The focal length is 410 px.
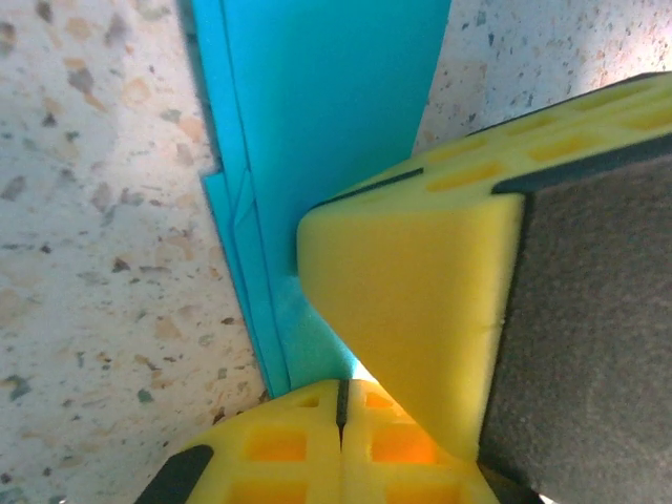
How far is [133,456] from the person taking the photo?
68mm

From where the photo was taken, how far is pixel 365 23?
0.216ft

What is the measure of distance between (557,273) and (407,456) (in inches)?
1.73

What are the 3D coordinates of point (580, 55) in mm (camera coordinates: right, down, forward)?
(68, -55, 113)

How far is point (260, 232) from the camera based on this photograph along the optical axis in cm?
6.7

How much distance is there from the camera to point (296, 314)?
7.7cm

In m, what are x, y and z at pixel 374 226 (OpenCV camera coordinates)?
(0.005, -0.003, 0.052)

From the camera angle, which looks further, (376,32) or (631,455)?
(376,32)

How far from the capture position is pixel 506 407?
0.156 feet

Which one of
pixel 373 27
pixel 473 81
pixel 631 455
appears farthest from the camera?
pixel 473 81

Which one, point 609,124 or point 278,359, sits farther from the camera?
point 278,359

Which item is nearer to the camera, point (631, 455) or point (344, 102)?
point (631, 455)

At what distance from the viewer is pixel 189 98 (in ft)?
0.183

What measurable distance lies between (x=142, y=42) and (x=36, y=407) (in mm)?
51

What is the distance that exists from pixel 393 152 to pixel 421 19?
0.078 ft

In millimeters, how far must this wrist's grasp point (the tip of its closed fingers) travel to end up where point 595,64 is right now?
120

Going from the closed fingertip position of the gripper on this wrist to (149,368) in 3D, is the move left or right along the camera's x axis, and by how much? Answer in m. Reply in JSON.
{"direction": "left", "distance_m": 0.031}

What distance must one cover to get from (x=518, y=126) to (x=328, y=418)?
6.1 centimetres

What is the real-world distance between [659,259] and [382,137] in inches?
1.94

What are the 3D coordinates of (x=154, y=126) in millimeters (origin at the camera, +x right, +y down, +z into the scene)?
(-24, -17, 54)

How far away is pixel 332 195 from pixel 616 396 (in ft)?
0.163

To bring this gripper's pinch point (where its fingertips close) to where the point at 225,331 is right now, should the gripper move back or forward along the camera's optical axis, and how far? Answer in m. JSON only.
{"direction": "back", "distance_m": 0.022}

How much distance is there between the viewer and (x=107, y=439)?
0.064m

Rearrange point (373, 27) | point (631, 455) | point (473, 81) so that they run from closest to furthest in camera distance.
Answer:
1. point (631, 455)
2. point (373, 27)
3. point (473, 81)

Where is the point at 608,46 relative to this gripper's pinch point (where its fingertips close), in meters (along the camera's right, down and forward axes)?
(0.080, -0.095, 0.028)

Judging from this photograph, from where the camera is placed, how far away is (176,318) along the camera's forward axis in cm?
6.5

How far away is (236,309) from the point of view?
0.233ft
